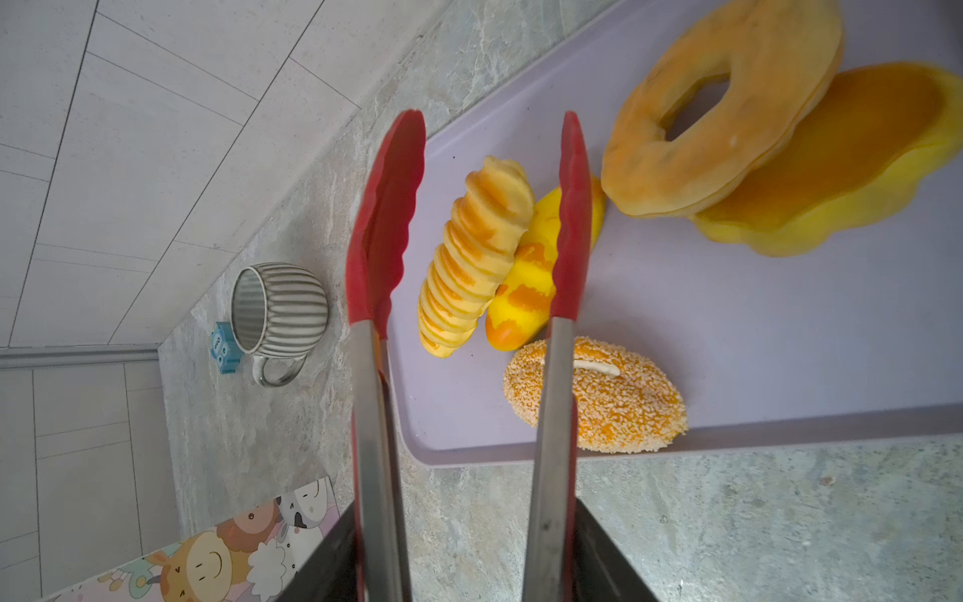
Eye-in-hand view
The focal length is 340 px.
Question: Toward which side of the image, left or right, must the ribbed grey mug move to be horizontally centred?
Answer: right

Question: To back off from the sesame bun, should the gripper slide right or left?
Answer: left

Question: Seen from the camera, does the ribbed grey mug have to move closer or farther to get over to the sesame bun?
Answer: closer

Question: To get to the ribbed grey mug, which way along the depth axis does the lilac tray at (x=755, y=339) move, closer to the camera or farther from it?
Answer: farther

